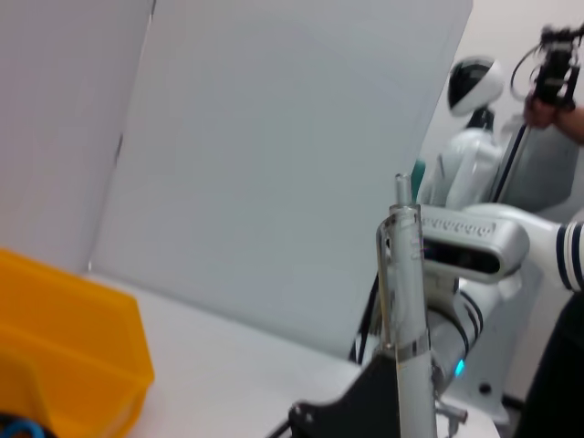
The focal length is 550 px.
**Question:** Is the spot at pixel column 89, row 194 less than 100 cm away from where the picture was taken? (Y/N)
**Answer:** Y

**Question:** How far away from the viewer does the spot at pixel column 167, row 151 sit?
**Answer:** Depth: 78.2 cm.

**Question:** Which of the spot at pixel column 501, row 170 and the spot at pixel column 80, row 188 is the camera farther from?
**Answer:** The more distant is the spot at pixel column 501, row 170.

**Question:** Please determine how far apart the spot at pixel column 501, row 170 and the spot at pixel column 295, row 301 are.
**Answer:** My estimate is 129.2 cm.

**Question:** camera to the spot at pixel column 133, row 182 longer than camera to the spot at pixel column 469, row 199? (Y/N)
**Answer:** N

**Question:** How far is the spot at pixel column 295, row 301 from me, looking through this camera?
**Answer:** Around 79.4 cm.

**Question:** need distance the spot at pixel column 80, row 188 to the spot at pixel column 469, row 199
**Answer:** roughly 136.3 cm

